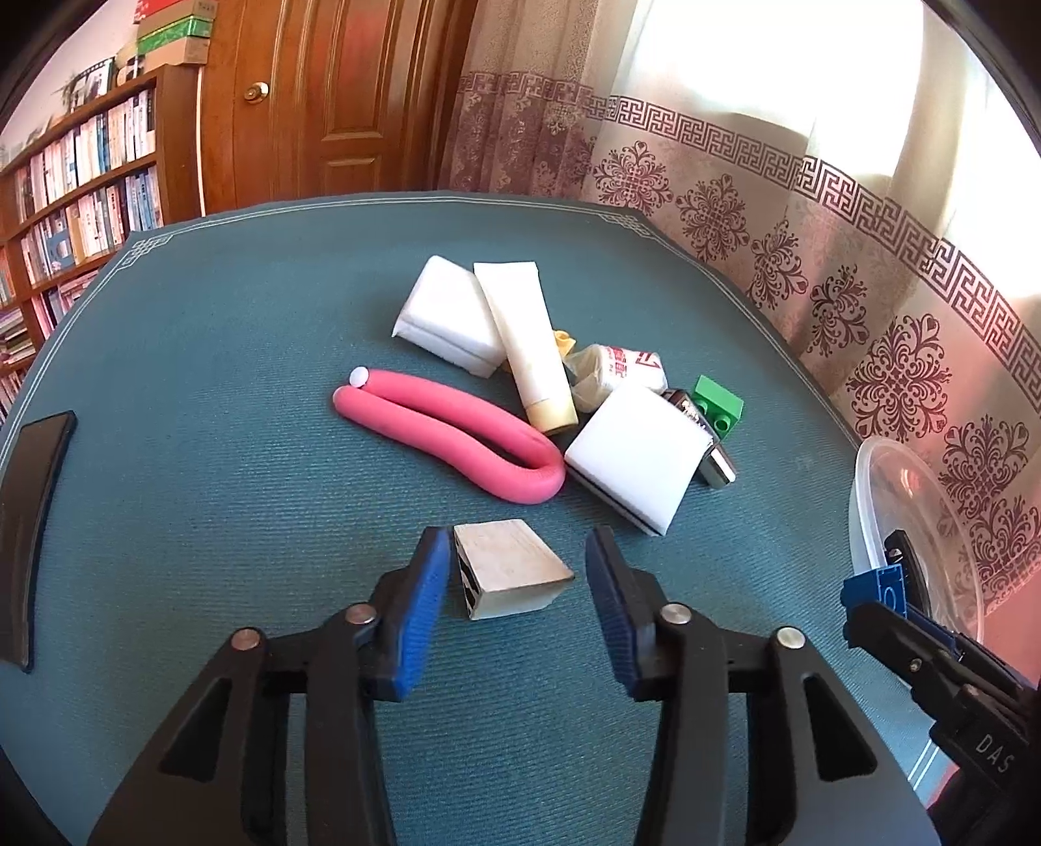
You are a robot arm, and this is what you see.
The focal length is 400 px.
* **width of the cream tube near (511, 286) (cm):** 2.6
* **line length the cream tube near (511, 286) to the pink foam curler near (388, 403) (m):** 0.091
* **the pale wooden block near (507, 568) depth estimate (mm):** 120
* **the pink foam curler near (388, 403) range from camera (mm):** 177
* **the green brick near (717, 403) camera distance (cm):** 20.0
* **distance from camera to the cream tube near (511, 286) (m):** 0.205
